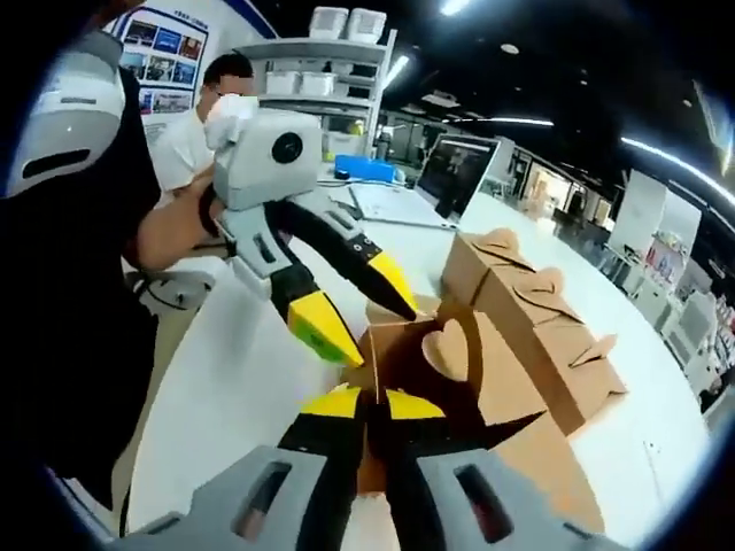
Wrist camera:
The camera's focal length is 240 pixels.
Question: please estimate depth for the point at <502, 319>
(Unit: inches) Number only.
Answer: 8.4

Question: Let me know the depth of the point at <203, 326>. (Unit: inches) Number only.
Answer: 8.1

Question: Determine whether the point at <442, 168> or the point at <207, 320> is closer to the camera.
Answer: point at <207, 320>

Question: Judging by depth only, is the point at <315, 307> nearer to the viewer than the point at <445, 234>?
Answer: Yes

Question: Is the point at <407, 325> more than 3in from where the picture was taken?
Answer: Yes

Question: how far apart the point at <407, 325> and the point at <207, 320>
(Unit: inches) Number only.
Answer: 8.3

